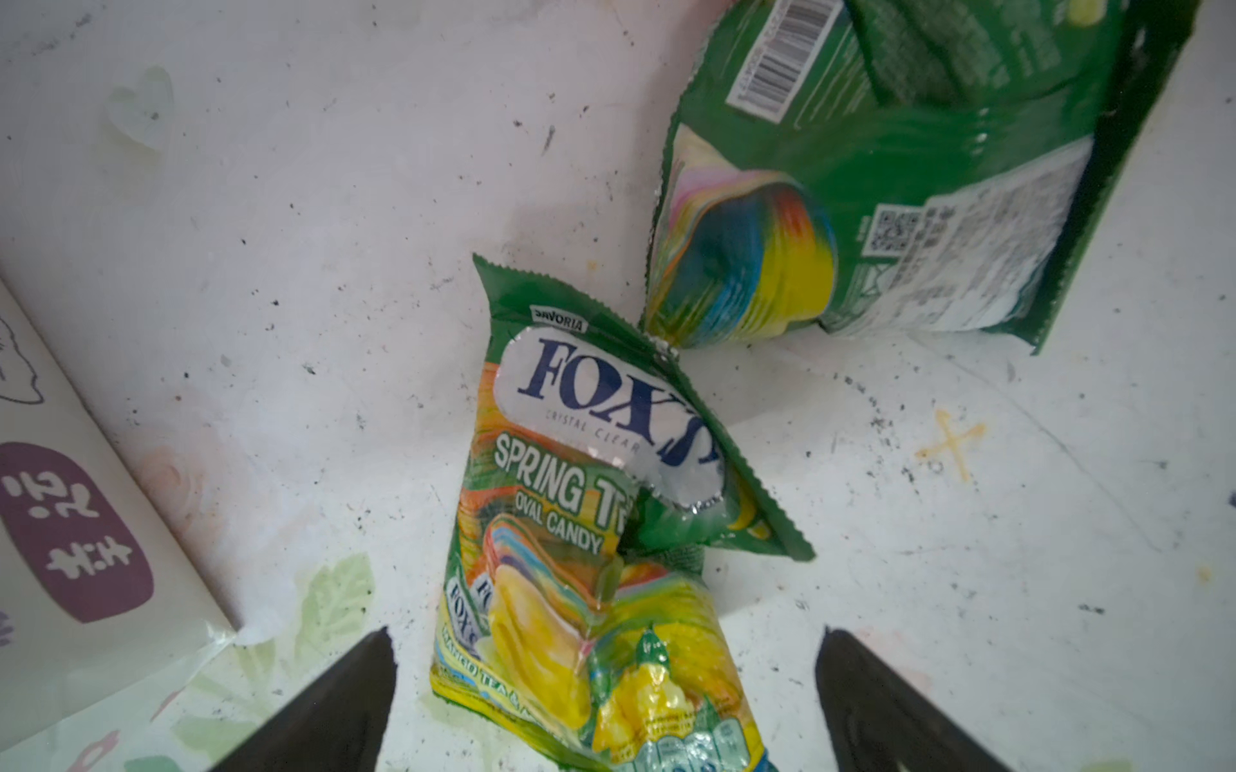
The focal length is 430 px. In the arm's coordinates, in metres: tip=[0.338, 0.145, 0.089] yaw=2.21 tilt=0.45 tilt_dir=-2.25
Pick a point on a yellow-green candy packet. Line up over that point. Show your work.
Yellow-green candy packet: at (568, 534)
Where the gripper would land: (614, 593)
Gap right in the picture ≈ -0.012 m
Gap up in the picture ≈ 0.015 m
Picture right, in the arm's axes = (cos(yaw), sin(yaw)) = (cos(2.21), sin(2.21)) = (-0.597, 0.803)
Picture up, in the arm's axes = (-sin(yaw), cos(yaw)) = (-0.803, -0.597)
Move = gap right × picture right + gap up × picture up = -0.012 × (-0.597, 0.803) + 0.015 × (-0.803, -0.597) = (-0.005, -0.019) m
Target = tip + move = (0.338, 0.145) + (-0.005, -0.019) = (0.333, 0.126) m
Distance to move = √((-0.005)² + (-0.019)²) = 0.01965 m
Lined up to begin with (within 0.02 m)? 0.01965 < 0.02, so yes
